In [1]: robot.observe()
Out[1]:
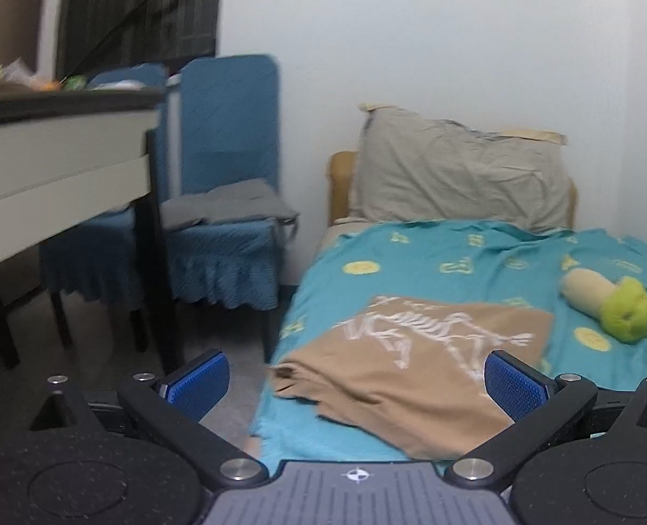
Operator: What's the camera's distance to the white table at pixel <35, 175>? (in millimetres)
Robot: 402 millimetres.
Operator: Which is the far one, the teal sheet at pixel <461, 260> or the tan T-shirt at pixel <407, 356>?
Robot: The teal sheet.
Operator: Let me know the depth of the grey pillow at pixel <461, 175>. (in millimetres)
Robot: 1059 millimetres.
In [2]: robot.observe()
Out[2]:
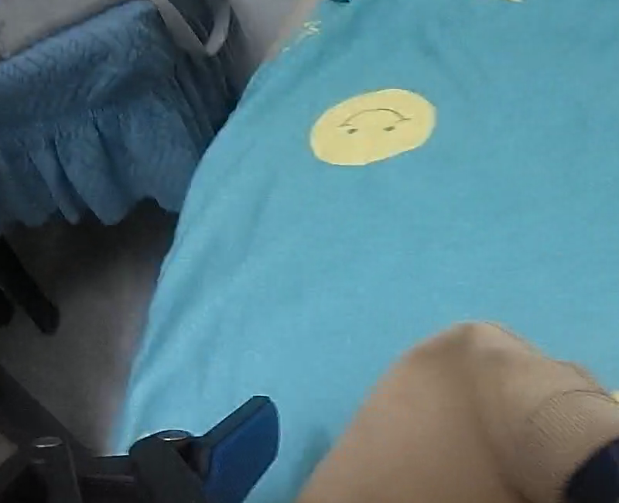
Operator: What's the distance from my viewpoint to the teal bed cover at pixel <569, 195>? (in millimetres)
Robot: 190 millimetres.
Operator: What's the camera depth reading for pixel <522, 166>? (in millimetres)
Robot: 206 millimetres.
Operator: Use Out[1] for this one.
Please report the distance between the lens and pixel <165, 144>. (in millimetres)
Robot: 1330 millimetres.
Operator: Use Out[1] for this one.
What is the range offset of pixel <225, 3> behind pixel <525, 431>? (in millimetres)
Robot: 1123 millimetres.
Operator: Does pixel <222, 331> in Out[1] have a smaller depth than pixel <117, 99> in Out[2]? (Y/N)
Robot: N.
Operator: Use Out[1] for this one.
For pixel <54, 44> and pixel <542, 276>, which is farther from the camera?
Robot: Pixel <54, 44>.
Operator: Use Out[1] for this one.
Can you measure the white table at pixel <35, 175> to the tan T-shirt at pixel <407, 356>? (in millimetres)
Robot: 511 millimetres.
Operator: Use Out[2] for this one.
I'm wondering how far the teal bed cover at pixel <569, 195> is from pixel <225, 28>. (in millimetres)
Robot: 534 millimetres.
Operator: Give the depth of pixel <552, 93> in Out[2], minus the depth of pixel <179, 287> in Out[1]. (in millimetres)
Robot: -833 millimetres.
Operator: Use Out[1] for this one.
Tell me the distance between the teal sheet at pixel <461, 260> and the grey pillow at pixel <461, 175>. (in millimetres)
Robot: 361 millimetres.
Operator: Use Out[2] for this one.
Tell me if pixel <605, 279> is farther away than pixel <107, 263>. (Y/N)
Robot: N.
